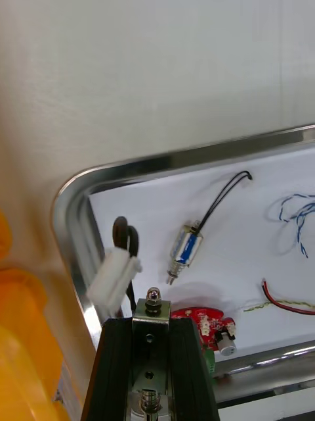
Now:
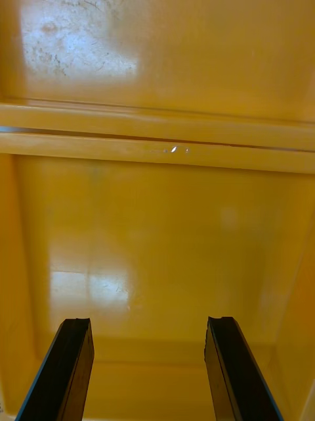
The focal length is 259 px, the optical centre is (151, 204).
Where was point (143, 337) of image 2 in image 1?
out of view
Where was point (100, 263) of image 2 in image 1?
out of view
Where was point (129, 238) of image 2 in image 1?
out of view
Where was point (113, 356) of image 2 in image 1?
out of view
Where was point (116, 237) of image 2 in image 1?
out of view
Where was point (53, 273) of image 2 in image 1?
out of view
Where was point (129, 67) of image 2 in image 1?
out of view
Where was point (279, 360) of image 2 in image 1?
out of view
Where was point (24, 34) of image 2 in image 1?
out of view
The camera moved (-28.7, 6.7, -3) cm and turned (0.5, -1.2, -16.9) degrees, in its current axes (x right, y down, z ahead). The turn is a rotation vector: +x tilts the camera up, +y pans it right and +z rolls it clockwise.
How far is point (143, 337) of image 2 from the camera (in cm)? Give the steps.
Match in image 1: out of view, so can't triangulate
Depth ≈ 31.6 cm
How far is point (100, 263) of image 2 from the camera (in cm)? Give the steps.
Match in image 1: out of view, so can't triangulate
Depth ≈ 28.1 cm
